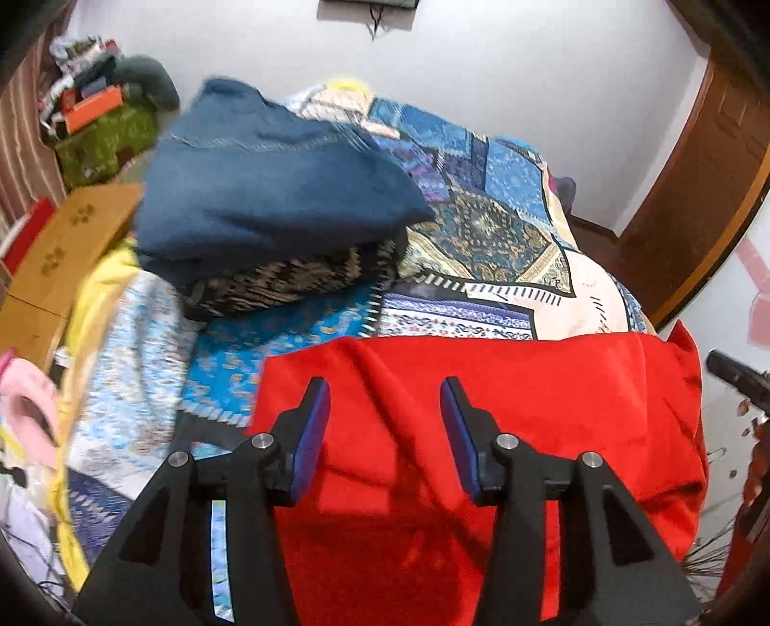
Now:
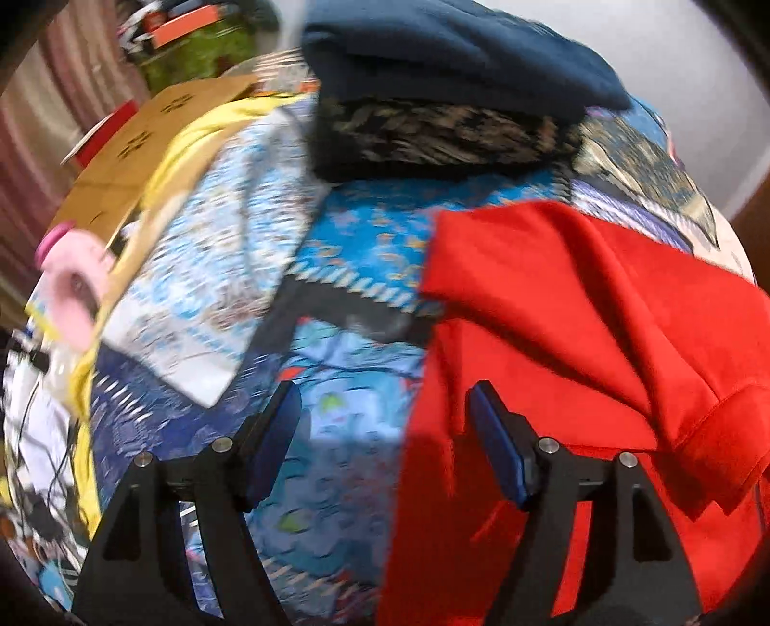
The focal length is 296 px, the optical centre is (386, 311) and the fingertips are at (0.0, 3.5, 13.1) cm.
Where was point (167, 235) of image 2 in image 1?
[93, 386]
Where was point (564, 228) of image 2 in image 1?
[356, 358]
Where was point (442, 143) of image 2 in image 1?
[267, 291]
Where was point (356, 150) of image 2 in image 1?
[204, 309]
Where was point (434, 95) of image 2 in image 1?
[246, 265]
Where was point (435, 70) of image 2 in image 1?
[236, 255]
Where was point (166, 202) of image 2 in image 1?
[86, 358]
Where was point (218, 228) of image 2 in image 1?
[125, 381]
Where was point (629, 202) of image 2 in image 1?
[445, 299]
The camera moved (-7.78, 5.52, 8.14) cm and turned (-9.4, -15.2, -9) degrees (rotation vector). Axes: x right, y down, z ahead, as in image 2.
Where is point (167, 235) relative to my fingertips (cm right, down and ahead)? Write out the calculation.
Same point in image 1: (93, 386)
Lens distortion: too large to triangulate
Depth ≈ 17.1 cm
Right of the camera ≈ -16.3 cm
Down from the camera ≈ -5.7 cm
Offset = (right, down, depth) - fingertips = (-16.3, -5.7, 17.1) - (0.0, 3.5, 13.1) = (-16.3, -9.2, 4.0) cm
If I closed now, would that point be between the fingertips? no
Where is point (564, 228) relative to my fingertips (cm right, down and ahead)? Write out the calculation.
Same point in image 1: (356, 358)
Lens distortion: too large to triangulate
Depth ≈ 16.3 cm
Right of the camera ≈ 11.7 cm
Down from the camera ≈ -5.4 cm
Offset = (right, down, depth) - fingertips = (11.7, -5.4, 16.3) - (0.0, 3.5, 13.1) = (11.7, -8.9, 3.2) cm
If I closed now, would that point be between the fingertips? no
